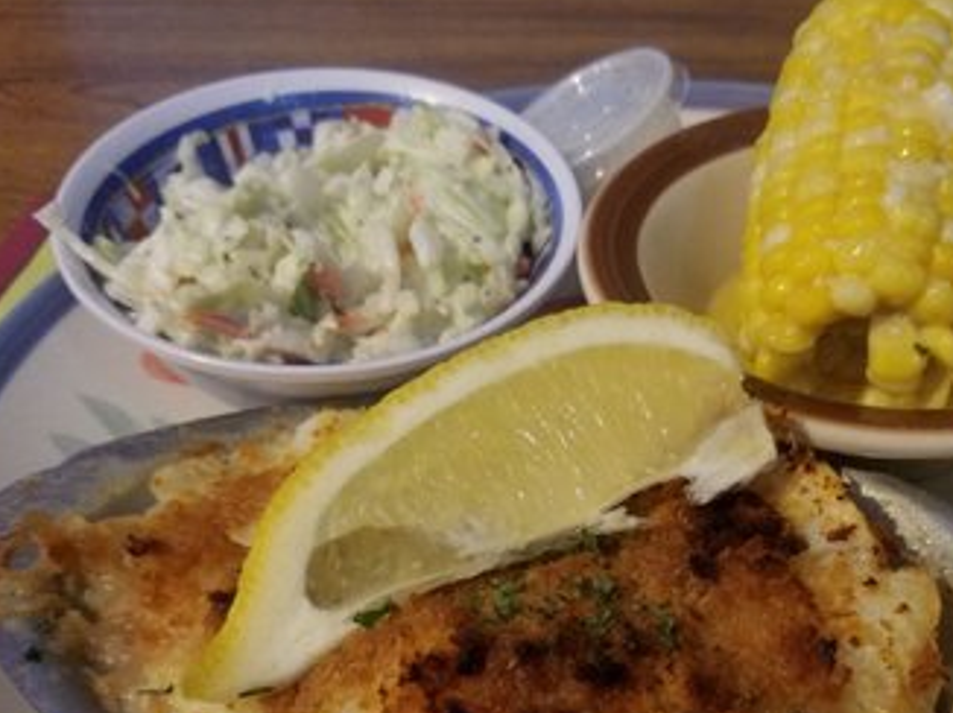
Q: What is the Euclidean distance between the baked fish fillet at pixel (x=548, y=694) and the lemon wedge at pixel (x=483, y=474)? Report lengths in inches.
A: about 1.5 inches
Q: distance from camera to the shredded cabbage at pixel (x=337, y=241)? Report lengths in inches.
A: about 16.1 inches
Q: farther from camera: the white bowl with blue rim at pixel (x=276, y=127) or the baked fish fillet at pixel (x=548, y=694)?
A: the white bowl with blue rim
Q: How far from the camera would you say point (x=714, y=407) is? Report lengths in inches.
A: about 13.1 inches
